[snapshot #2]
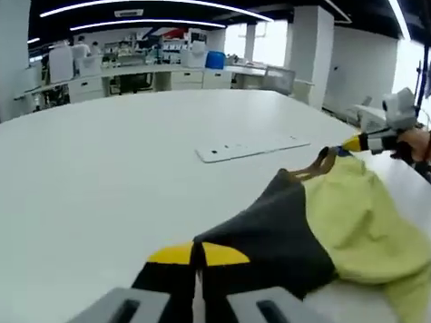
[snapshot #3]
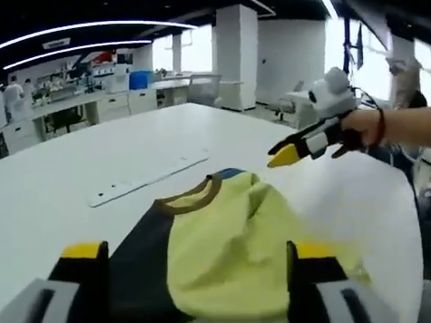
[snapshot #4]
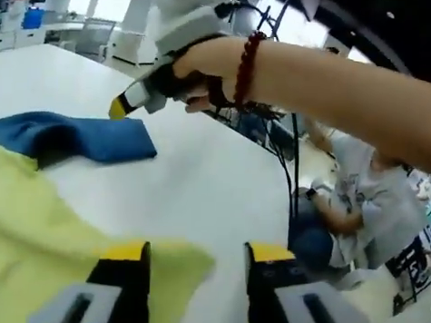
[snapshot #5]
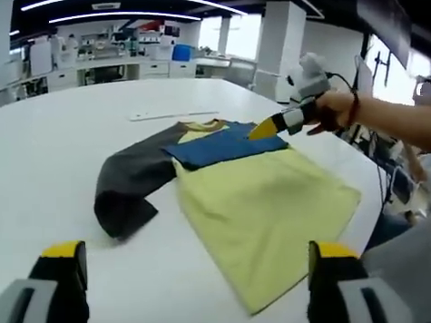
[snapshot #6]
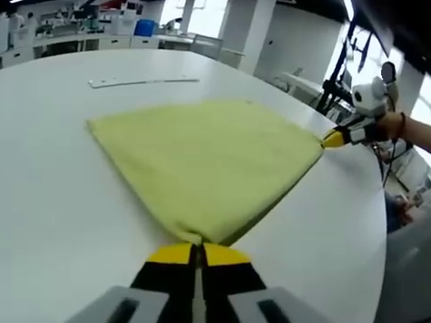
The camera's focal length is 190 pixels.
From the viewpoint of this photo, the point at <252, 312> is 0.052 meters away.
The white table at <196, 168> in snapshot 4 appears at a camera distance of 0.286 meters.
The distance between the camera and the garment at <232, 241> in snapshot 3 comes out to 0.206 meters.
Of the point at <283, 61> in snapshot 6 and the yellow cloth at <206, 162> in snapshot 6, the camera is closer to the yellow cloth at <206, 162> in snapshot 6.
